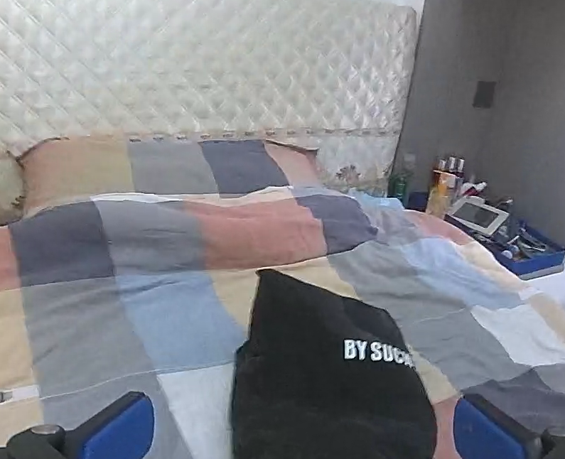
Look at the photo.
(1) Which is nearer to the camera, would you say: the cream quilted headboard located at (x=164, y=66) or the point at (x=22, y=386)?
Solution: the point at (x=22, y=386)
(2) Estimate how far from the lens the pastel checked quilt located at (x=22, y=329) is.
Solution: approximately 753 mm
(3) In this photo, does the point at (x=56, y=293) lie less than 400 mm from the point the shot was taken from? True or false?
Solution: false
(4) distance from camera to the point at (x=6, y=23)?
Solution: approximately 999 mm
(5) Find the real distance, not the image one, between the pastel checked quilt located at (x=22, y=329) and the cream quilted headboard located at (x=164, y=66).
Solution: approximately 700 mm
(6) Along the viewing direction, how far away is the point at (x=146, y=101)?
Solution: approximately 1205 mm
